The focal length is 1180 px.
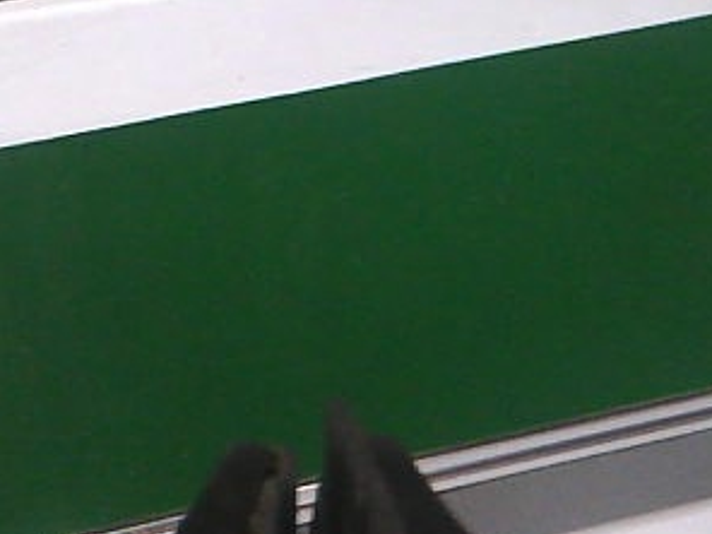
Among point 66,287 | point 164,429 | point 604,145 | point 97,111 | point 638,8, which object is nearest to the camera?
point 164,429

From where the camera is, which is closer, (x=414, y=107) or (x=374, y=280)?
(x=374, y=280)

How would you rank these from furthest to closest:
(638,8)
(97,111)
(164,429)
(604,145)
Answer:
(638,8) → (97,111) → (604,145) → (164,429)

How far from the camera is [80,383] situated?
0.34 meters

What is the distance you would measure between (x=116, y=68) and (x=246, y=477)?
0.44m

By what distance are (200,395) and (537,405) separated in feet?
0.32

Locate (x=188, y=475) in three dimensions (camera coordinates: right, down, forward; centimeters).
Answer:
(-4.6, 5.7, 32.3)

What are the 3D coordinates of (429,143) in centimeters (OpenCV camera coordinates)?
(2.5, -4.2, 40.3)

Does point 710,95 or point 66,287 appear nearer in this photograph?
point 66,287

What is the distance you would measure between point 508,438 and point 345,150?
0.12 meters

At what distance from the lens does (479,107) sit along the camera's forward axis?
41.4cm

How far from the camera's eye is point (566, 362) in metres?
0.35

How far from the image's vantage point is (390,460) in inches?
4.47

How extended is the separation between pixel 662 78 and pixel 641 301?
0.332 ft

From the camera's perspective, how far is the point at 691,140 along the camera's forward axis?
40.3cm

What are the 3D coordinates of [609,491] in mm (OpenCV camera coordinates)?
(78, 69, 370)

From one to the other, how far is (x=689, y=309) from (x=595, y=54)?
11.5cm

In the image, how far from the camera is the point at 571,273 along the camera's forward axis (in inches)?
14.48

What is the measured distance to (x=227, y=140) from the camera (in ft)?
1.32

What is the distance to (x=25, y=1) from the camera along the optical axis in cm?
55.2

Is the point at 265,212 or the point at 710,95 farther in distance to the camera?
the point at 710,95

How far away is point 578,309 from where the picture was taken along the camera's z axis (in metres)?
0.36

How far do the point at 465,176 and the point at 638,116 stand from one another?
0.07 meters
